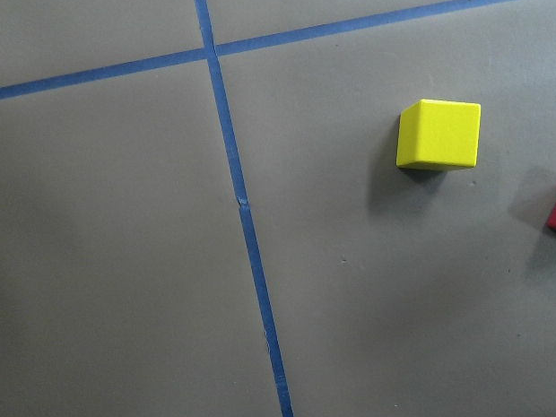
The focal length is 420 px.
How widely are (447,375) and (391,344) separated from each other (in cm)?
5.9

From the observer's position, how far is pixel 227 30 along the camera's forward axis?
0.363 metres

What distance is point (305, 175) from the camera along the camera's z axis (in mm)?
368

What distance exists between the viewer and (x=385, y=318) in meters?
0.373

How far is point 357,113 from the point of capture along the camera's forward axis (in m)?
0.369

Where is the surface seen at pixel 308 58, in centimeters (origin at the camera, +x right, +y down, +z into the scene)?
(2.6, -13.1, 36.6)

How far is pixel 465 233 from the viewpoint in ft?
1.230

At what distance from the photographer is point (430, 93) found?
14.62 inches

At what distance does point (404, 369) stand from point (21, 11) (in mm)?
457

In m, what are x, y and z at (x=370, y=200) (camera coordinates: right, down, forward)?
(0.083, -0.007, 0.371)

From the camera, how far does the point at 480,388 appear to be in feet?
1.241

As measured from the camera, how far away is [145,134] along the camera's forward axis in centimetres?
36.1

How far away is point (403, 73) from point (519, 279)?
0.214 metres

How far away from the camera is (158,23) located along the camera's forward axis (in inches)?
14.16

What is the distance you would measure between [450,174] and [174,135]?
0.809ft

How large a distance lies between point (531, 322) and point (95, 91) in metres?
0.439

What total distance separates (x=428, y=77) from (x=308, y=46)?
0.359 feet

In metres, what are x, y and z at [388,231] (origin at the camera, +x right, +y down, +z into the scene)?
(0.099, 0.021, 0.372)
